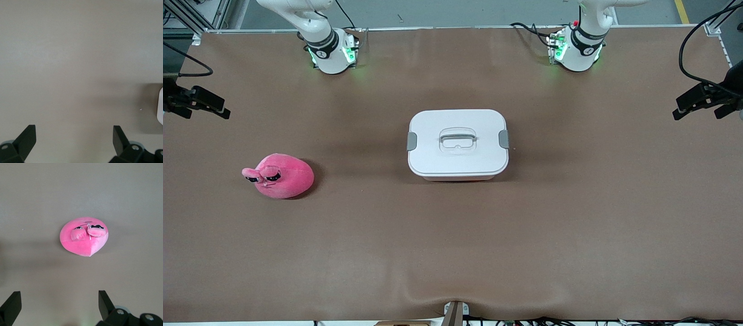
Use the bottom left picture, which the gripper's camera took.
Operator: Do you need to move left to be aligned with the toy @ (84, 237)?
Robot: No
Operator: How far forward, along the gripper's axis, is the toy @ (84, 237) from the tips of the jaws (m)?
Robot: 0.274 m
